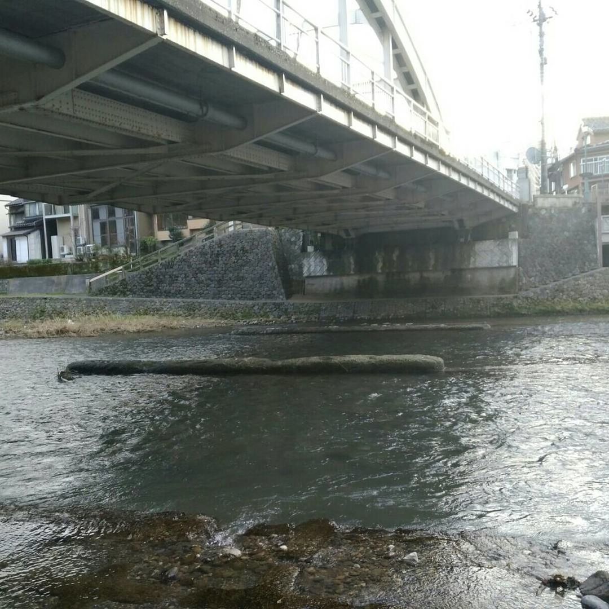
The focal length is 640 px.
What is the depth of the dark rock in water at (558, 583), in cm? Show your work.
Edges: (541, 580), (579, 587)
Real span ≈ 25.8 cm
Apparent span = √((579 - 541)² + (587 - 580)²) = 39 px
Depth = focal length · real span / apparent span = 640 · 25.8 / 39 = 423.4 cm
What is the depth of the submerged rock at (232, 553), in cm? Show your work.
Edges: (222, 550), (241, 554)
Real span ≈ 15.6 cm
Apparent span = √((241 - 222)² + (554 - 550)²) = 19 px
Depth = focal length · real span / apparent span = 640 · 15.6 / 19 = 525.5 cm
